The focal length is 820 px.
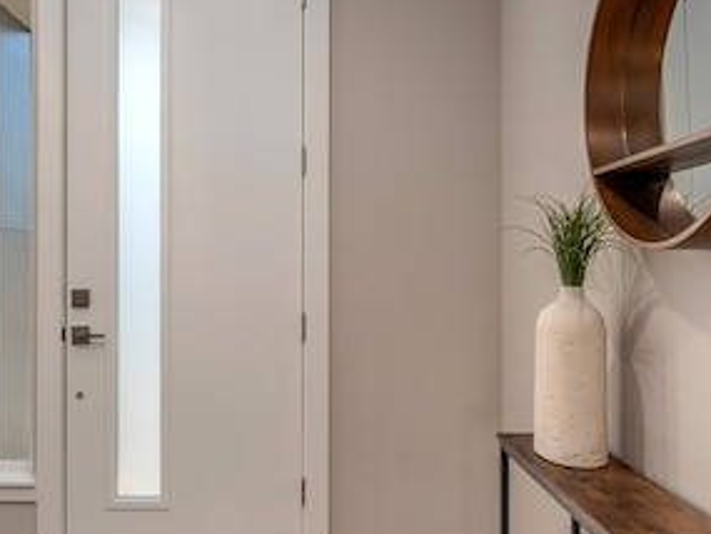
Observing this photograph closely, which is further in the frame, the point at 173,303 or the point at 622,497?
the point at 173,303

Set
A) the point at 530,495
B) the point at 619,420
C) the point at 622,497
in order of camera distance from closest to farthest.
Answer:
the point at 622,497 → the point at 619,420 → the point at 530,495

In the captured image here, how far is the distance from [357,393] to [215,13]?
1.50 metres

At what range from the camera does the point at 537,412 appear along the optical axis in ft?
6.36

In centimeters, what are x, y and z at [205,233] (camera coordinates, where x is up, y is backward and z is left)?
(12, -301, 56)

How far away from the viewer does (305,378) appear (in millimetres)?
3033

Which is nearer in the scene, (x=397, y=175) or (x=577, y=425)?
(x=577, y=425)

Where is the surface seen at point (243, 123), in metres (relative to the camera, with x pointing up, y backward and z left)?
(0.53, -3.03, 0.42)

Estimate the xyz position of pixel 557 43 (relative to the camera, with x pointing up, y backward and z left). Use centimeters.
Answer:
(64, -250, -57)

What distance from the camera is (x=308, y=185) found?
3.05m

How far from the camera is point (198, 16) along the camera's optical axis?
302 cm

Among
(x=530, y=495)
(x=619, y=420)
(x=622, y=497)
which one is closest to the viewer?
(x=622, y=497)

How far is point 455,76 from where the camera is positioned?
313cm

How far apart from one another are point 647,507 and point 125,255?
2.04 m

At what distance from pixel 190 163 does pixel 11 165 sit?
28.7 inches

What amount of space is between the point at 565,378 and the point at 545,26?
1.25m

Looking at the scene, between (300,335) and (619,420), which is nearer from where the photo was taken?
(619,420)

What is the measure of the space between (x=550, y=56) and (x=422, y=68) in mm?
653

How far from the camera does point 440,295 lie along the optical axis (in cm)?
310

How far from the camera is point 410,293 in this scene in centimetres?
309

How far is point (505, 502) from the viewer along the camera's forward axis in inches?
81.4

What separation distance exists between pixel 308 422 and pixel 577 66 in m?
1.53

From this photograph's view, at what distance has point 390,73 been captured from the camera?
3.11m
